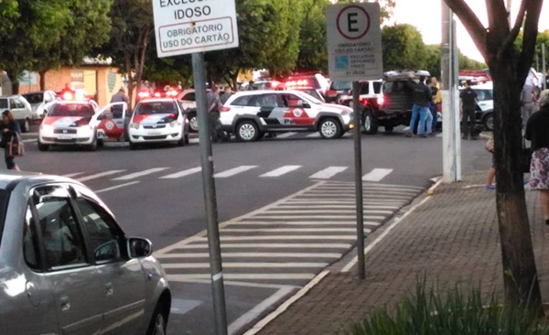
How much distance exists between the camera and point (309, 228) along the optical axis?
1716cm

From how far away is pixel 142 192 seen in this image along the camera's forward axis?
22375mm

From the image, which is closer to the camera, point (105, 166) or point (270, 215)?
point (270, 215)

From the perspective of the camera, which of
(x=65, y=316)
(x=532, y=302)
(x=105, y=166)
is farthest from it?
(x=105, y=166)

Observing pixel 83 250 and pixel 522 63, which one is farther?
pixel 522 63

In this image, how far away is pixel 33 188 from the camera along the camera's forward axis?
6.25 meters

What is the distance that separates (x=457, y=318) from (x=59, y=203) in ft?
7.53

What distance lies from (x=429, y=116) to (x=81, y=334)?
32.0 meters

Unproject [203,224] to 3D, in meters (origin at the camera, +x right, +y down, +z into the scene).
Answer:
(-1.07, 0.86, 17.59)

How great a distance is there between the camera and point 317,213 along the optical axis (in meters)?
18.9

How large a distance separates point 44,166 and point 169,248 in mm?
15651

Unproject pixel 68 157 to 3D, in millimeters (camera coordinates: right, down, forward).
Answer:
(-5871, -273, 33188)

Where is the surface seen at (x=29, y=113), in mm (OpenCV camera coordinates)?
(-10985, -2402, 52344)

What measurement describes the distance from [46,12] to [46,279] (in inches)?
1196

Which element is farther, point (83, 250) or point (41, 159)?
point (41, 159)

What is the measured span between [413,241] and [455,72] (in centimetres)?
873

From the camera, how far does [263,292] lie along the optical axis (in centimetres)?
1212

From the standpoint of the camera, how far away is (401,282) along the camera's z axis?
11961 mm

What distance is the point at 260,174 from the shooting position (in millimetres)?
26266

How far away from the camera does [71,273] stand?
6293mm

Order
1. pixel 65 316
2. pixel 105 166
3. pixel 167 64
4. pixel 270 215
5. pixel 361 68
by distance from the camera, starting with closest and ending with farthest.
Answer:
pixel 65 316 < pixel 361 68 < pixel 270 215 < pixel 105 166 < pixel 167 64

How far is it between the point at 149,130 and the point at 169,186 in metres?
12.7

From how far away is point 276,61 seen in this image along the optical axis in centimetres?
6862
